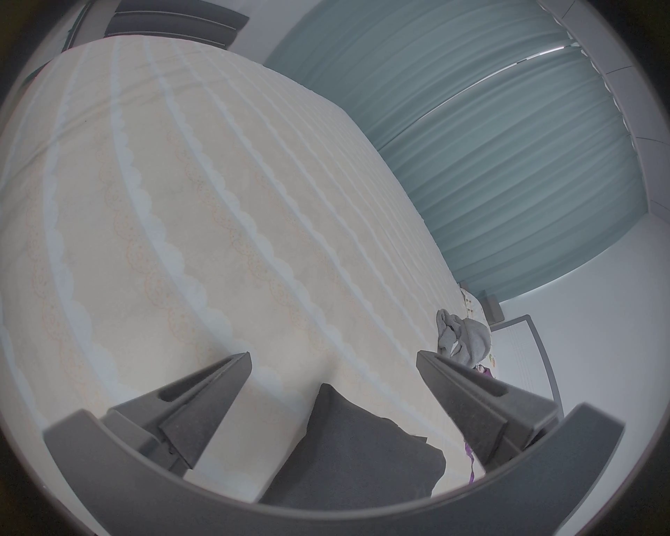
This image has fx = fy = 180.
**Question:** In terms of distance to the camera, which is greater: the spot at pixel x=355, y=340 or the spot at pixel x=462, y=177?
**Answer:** The spot at pixel x=462, y=177.

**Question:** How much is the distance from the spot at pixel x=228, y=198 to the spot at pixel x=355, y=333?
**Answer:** Approximately 200 millimeters.

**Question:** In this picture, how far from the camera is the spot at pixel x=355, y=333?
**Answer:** Approximately 207 millimeters.

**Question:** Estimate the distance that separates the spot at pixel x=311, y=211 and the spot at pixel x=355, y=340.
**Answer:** Approximately 174 millimeters.

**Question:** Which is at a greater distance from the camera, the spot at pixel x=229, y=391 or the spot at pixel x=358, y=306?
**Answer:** The spot at pixel x=358, y=306.

